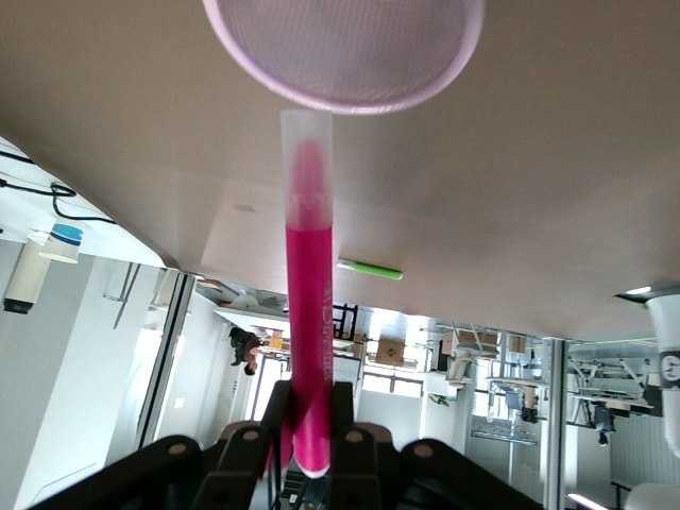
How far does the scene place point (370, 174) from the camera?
432mm

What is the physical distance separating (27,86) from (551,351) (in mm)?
1509

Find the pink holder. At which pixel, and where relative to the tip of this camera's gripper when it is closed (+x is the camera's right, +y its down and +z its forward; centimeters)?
(342,101), offset (1.1, -13.8, 4.3)

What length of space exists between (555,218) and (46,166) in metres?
0.67

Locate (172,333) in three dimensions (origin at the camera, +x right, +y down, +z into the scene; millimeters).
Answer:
(-599, 269, 1442)

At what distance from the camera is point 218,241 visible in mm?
809

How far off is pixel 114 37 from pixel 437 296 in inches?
30.98

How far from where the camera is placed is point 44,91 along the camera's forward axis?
39.1 centimetres

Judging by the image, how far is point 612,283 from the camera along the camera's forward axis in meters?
0.63

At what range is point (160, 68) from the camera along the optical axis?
325 mm

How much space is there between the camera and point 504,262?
62.9cm

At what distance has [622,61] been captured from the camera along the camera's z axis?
0.786 feet

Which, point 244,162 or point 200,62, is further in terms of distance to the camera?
point 244,162

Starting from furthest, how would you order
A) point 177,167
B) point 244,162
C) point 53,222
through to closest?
point 53,222 → point 177,167 → point 244,162

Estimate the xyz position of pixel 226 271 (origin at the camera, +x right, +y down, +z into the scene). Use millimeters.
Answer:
(-305, 39, 1084)

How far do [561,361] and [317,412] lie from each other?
147.4cm

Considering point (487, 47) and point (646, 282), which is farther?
point (646, 282)

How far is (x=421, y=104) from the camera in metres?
0.31
